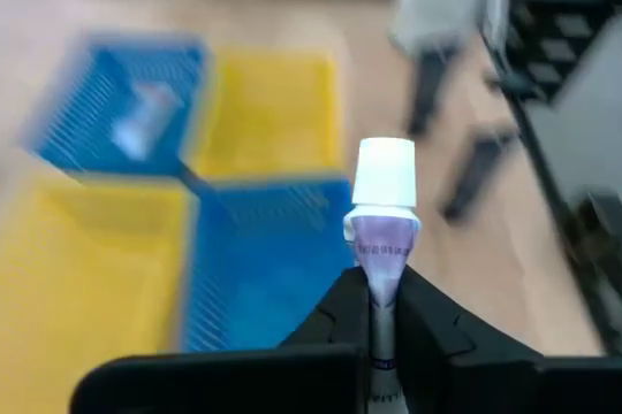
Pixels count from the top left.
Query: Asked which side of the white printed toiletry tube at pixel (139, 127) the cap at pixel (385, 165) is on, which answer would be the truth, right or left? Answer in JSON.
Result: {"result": "right"}
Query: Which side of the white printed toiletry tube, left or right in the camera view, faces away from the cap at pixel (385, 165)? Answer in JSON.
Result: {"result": "left"}
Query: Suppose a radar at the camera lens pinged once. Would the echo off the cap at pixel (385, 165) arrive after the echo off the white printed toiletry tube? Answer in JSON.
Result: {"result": "no"}
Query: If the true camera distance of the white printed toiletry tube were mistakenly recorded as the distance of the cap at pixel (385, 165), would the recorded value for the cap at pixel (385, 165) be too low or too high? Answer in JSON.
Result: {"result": "too high"}
